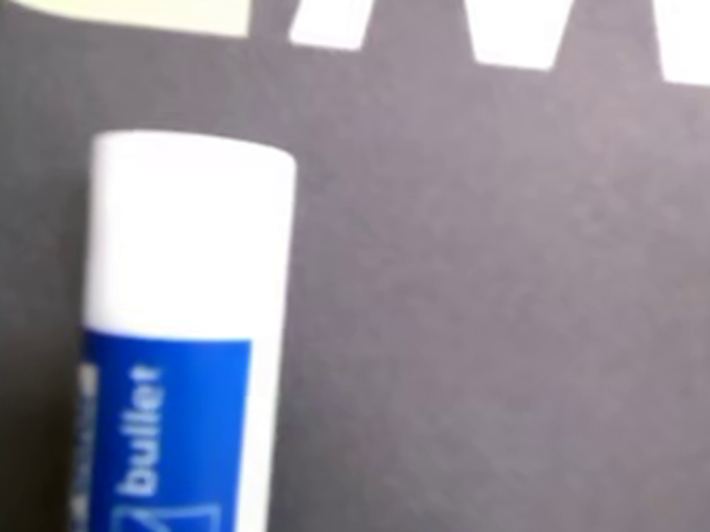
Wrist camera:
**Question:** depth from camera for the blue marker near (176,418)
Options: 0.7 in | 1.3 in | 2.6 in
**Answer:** 2.6 in

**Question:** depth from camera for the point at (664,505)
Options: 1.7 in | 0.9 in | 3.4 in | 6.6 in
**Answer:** 3.4 in

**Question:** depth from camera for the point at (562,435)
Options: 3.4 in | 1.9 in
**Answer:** 3.4 in

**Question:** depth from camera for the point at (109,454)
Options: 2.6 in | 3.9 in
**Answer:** 2.6 in

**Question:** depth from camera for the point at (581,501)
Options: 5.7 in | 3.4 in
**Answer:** 3.4 in

